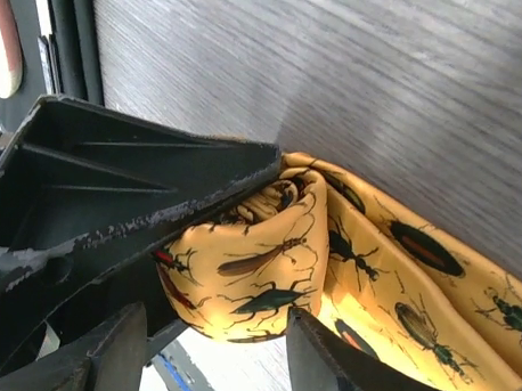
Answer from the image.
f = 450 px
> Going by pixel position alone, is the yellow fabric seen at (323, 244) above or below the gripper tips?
above
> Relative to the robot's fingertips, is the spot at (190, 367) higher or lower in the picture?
lower
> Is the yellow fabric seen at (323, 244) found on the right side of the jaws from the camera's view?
yes
